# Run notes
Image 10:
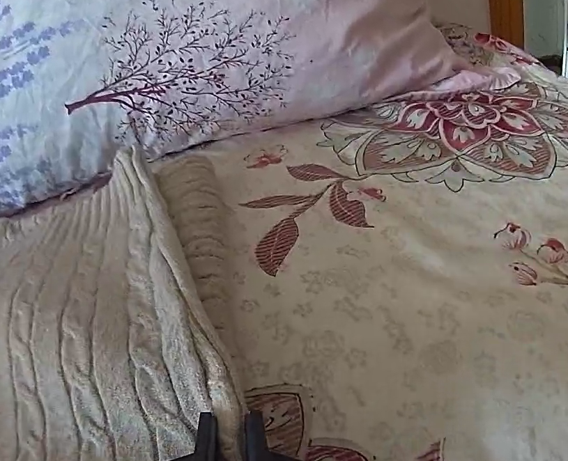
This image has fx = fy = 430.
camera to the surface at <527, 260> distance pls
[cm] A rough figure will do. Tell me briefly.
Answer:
It's roughly 16 centimeters from the lens.
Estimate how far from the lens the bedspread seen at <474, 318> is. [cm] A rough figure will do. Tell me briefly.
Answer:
Roughly 14 centimeters from the viewpoint.
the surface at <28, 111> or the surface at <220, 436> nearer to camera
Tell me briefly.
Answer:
The surface at <220, 436>.
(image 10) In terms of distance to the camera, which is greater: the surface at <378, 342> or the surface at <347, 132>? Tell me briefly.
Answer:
The surface at <347, 132> is more distant.
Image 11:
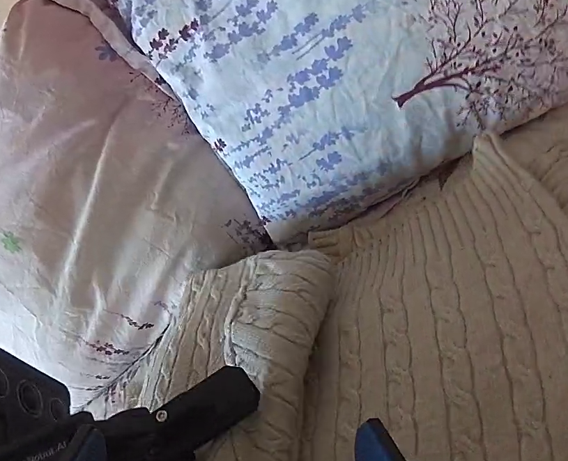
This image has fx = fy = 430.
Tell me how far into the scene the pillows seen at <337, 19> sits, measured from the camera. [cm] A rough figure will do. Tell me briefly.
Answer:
About 22 centimeters.
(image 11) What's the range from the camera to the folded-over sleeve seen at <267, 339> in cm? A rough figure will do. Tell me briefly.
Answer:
Estimated at 20 centimeters.
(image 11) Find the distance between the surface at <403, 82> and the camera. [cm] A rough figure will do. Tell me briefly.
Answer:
22 centimeters.
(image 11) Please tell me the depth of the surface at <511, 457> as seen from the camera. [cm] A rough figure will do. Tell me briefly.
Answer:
It's about 12 centimeters away.
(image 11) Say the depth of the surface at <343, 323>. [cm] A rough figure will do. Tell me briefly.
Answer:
That's 24 centimeters.
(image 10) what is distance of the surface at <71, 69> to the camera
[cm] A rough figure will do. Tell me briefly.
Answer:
Approximately 23 centimeters.
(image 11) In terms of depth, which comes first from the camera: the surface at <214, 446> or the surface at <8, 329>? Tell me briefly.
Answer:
The surface at <214, 446> is nearer the lens.
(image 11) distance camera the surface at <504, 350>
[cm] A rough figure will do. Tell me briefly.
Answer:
Somewhere near 15 centimeters.
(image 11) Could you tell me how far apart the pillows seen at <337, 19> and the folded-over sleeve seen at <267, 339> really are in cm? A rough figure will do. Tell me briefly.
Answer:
18 centimeters or so.
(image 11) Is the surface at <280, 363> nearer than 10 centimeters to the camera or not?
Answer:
No
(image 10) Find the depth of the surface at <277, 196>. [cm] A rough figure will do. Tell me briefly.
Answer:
Close to 23 centimeters.
